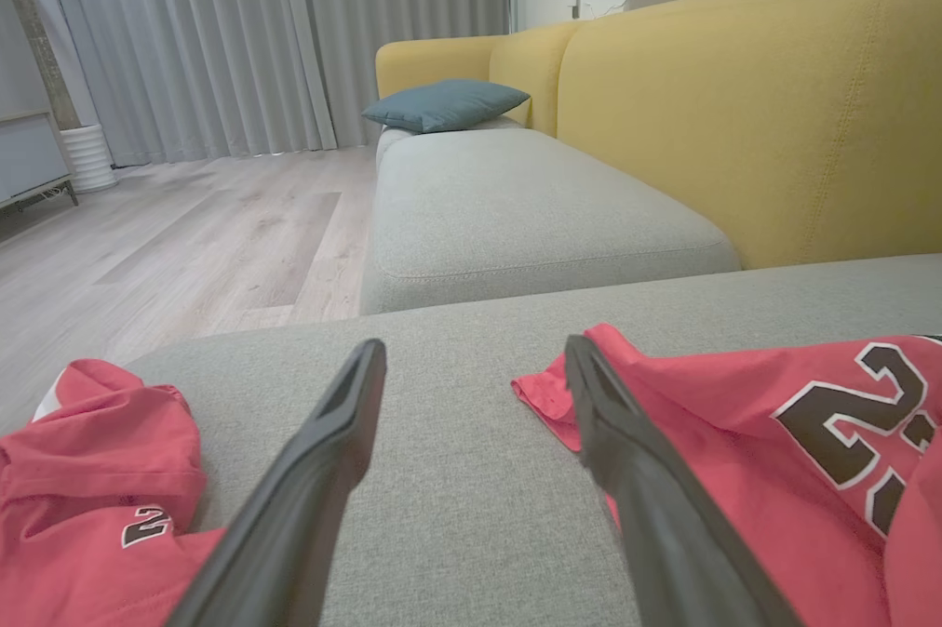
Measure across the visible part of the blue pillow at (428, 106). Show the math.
Real span: about 66.1 cm
Edge pixels: (362, 113), (529, 98)
Span in pixels = sqrt((529 - 362)^2 + (113 - 98)^2) = 168 px
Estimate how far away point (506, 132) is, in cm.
149.4
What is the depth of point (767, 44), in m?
0.638
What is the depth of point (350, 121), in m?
3.505
